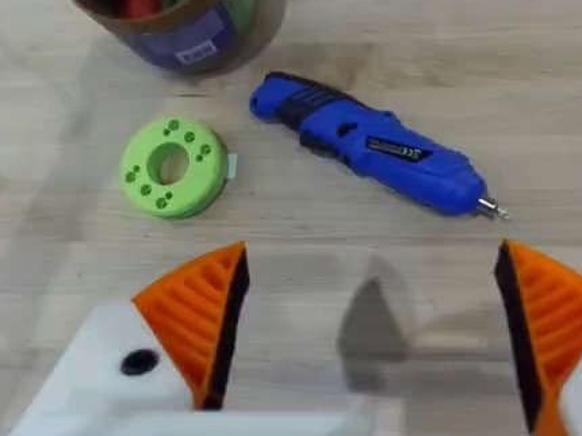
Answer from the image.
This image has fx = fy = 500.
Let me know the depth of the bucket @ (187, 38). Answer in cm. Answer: 38.8 centimetres.
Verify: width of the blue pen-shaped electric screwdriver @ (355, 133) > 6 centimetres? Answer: No.
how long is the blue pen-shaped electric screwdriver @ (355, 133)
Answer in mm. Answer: 213 millimetres.
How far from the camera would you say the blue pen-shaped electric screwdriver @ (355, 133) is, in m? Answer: 0.360 metres.
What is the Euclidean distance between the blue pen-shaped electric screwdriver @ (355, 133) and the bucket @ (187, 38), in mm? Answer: 157 millimetres.
